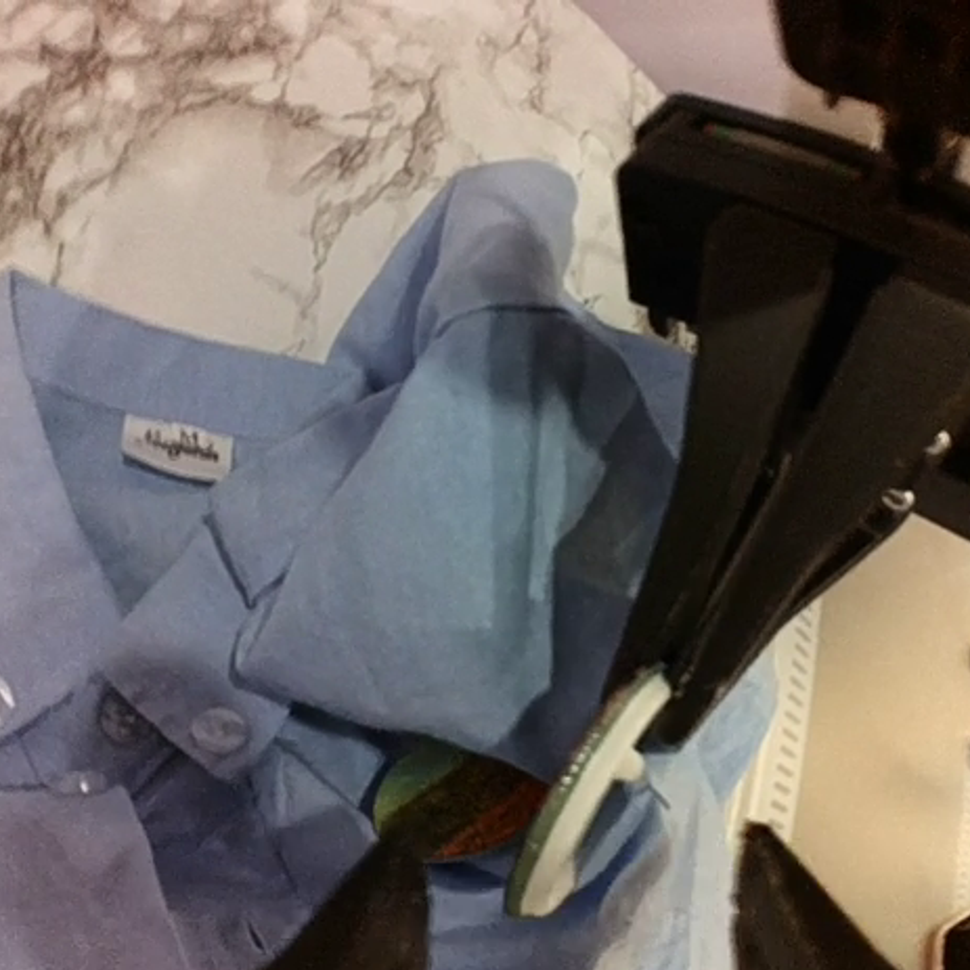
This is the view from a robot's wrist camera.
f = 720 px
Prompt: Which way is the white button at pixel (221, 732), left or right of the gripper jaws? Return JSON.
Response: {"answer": "left"}

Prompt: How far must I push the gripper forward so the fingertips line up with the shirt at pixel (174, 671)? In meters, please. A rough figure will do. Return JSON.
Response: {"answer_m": 0.04}

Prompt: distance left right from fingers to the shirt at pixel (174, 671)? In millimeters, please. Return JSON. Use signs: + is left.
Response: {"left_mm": 87}

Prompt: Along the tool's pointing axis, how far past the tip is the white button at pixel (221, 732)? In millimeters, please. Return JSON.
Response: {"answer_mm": 35}

